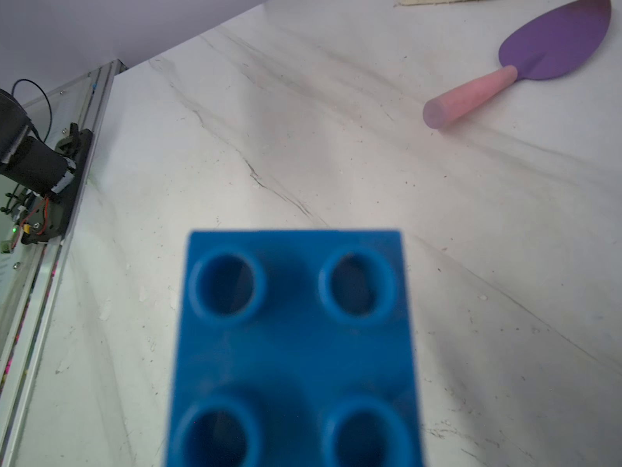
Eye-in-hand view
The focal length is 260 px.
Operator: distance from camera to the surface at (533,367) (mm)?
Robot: 182
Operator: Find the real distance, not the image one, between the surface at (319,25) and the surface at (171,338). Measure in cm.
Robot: 45.5
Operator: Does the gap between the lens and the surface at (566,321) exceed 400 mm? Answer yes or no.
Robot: No
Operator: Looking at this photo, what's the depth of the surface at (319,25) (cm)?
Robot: 40.8
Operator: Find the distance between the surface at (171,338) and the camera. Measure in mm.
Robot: 246
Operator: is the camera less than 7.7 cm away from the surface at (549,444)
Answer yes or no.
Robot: No
